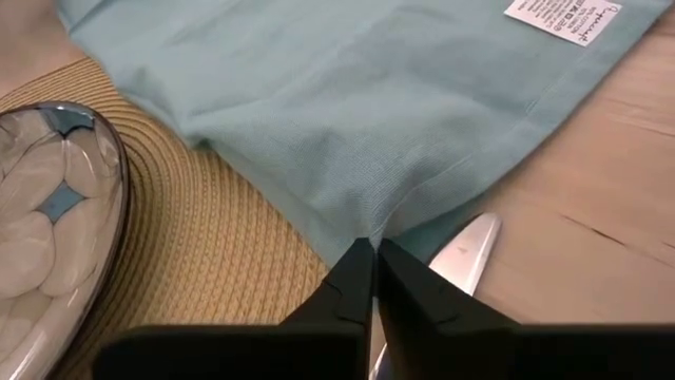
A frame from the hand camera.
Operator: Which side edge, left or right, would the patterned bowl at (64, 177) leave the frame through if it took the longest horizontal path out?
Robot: Right
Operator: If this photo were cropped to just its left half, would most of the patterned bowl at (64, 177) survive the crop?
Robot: Yes
